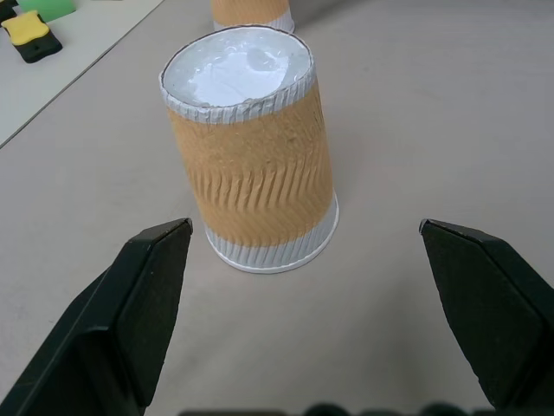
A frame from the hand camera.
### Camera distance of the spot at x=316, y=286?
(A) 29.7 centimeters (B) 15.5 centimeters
(B) 15.5 centimeters

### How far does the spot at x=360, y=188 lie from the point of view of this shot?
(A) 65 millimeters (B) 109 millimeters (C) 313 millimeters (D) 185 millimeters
(D) 185 millimeters

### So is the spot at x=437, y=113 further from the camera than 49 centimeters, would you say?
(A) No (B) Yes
(A) No

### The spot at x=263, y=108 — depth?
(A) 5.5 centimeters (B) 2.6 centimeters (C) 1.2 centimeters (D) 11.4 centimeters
(D) 11.4 centimeters

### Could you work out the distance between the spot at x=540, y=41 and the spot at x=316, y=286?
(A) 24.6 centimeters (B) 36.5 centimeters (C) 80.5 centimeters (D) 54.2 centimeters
(A) 24.6 centimeters

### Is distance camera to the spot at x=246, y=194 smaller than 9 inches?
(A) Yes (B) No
(A) Yes

